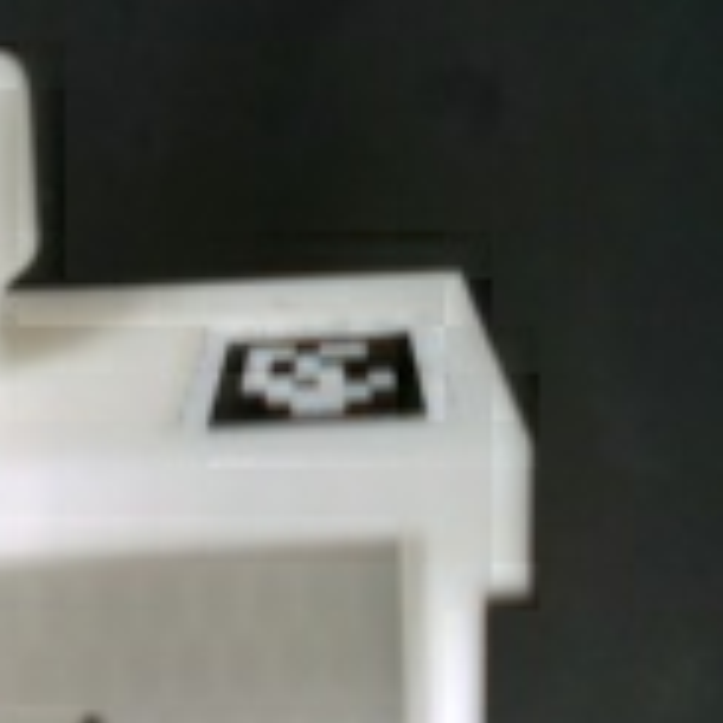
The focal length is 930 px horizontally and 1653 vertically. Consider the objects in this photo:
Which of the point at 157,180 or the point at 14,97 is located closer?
the point at 14,97

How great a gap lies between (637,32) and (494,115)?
25 mm

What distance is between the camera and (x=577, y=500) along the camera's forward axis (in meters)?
0.172

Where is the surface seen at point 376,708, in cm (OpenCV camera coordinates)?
(0.2, 2.7, 13.0)

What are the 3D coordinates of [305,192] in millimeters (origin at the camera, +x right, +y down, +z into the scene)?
(-10, -16, 161)

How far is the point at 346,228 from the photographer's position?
0.532 feet

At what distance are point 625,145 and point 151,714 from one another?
0.309 feet

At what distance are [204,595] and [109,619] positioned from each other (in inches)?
0.51

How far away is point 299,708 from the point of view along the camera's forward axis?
0.130 meters

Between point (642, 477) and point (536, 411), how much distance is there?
0.021 m

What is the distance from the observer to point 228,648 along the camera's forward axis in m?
0.128

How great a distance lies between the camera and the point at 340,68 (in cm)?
15.7

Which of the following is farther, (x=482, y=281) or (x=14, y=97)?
(x=482, y=281)

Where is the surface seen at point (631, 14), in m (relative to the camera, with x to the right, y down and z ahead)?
(0.045, -0.033, 0.157)

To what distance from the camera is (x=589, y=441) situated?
0.170 metres

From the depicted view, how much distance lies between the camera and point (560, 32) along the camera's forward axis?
0.157 m

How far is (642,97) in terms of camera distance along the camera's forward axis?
0.160 metres

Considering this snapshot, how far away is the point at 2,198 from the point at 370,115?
0.075m

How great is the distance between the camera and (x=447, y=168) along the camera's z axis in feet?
0.527

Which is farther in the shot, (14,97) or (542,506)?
(542,506)

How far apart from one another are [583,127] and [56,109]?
0.294 ft
